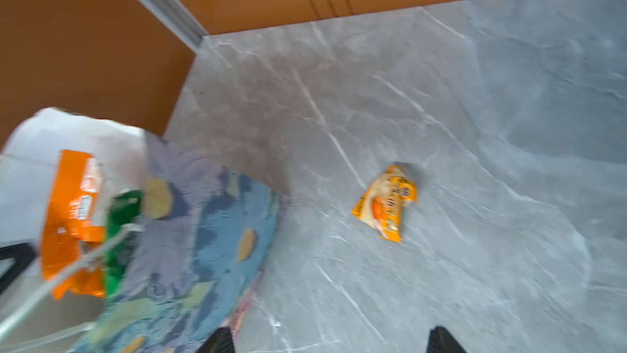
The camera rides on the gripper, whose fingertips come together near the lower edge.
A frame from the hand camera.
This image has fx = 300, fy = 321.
Which way should the end effector shift to line up with the orange packet at (390, 193), left or right? Answer in a sentence.
With the gripper as reference, the orange packet at (390, 193) sits to the right.
How far does the TCP still need to travel forward to reach the level of the orange packet at (390, 193)? Answer in a sentence.
In the gripper's forward direction, the gap from the tips to the orange packet at (390, 193) measures 268 mm.
